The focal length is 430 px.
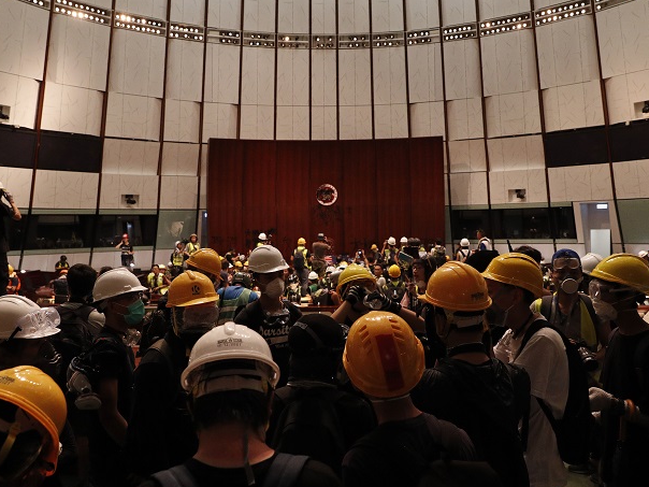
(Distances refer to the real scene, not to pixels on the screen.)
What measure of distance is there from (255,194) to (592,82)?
39.9 ft

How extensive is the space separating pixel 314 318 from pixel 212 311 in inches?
32.9

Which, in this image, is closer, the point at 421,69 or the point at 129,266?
the point at 129,266

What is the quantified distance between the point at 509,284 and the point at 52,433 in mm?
1989

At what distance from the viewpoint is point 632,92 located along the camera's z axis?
13.7m

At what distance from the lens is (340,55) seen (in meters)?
16.7

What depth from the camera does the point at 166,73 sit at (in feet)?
50.5

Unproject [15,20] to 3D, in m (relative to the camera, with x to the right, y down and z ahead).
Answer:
(-9.18, -6.60, 12.69)

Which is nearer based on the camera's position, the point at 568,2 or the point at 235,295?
the point at 235,295

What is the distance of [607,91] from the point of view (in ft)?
46.5

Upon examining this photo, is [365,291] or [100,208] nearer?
[365,291]

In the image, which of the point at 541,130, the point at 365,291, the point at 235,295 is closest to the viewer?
the point at 365,291

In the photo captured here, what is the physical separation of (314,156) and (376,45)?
4914mm

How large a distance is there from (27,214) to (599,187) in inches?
712

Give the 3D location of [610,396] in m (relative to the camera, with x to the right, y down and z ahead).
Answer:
(1.32, 0.70, 2.02)

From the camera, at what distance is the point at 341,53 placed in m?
16.7

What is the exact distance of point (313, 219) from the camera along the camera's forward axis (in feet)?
54.2

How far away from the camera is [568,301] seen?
3.21m

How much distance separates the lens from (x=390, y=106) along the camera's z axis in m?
16.7

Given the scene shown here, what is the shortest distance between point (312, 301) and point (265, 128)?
1120cm

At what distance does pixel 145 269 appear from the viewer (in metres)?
15.2

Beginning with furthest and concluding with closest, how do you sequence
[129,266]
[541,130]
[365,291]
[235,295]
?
[541,130]
[129,266]
[235,295]
[365,291]

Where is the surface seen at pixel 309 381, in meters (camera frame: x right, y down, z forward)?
(-0.06, 0.54, 1.71)
